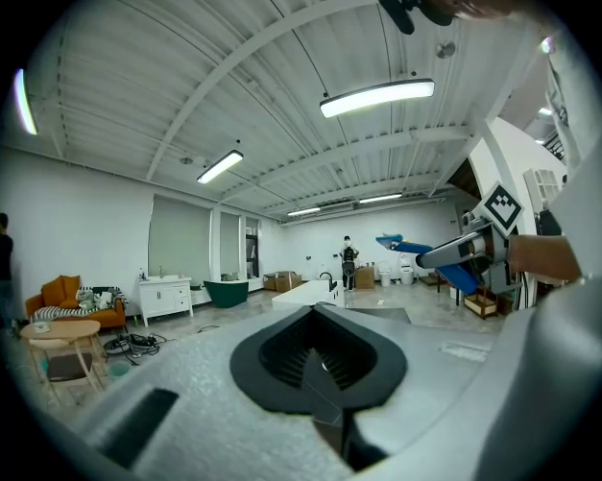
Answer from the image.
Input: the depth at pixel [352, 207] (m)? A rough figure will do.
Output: 4.73
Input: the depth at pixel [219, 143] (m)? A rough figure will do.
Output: 1.81
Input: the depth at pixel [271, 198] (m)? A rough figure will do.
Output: 4.15
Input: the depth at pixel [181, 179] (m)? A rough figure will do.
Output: 2.51
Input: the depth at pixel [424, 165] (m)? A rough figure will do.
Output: 2.40
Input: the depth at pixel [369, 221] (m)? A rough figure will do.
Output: 4.74
